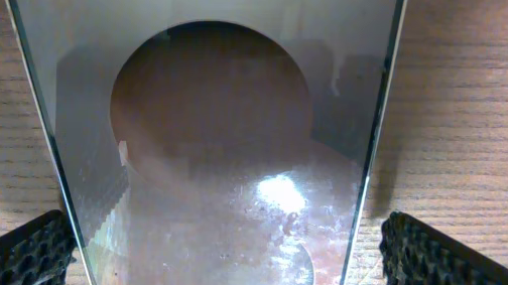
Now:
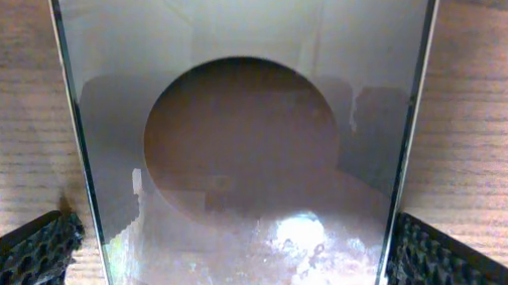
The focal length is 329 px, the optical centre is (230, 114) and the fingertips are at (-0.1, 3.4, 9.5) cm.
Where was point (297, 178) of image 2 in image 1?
[273, 146]
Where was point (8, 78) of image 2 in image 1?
out of view
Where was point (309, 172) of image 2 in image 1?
[285, 140]
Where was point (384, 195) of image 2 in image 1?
[357, 164]
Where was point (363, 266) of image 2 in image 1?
[336, 231]
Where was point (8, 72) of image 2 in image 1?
out of view
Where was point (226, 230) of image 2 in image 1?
[201, 200]
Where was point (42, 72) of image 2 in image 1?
out of view
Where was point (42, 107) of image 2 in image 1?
[1, 77]
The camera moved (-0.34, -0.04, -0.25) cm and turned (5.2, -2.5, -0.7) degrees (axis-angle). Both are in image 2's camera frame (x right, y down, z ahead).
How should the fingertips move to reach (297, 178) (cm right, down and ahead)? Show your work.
Same point in image 1: (273, 146)
Lens distortion: small
Corrected for the turn = (273, 146) rotated by (-5.2, 2.5, 0.7) degrees = (288, 177)
Shift in x = 288 − 297 = -9 px, too small to triangulate
Estimated depth ≈ 8.0 cm
Right of the camera = (x − centre x) × depth / focal length = (297 − 230) × 8.0 / 329 = 1.6 cm
Down from the camera = (y − centre y) × depth / focal length = (178 − 114) × 8.0 / 329 = 1.6 cm
Offset = (right, down, depth) − fingertips = (1.6, 1.6, 8.0) − (-0.1, 3.4, 9.5) = (1.7, -1.8, -1.5) cm
Between the fingers? no
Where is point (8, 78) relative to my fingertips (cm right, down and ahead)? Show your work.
Same point in image 1: out of view, so can't triangulate
Estimated depth ≈ 8.1 cm
Right of the camera = (x − centre x) × depth / focal length = (8 − 230) × 8.1 / 329 = -5.5 cm
Down from the camera = (y − centre y) × depth / focal length = (78 − 114) × 8.1 / 329 = -0.9 cm
Offset = (right, down, depth) − fingertips = (-5.5, -0.9, 8.1) − (-0.1, 3.4, 9.5) = (-5.4, -4.3, -1.4) cm
Between the fingers? no
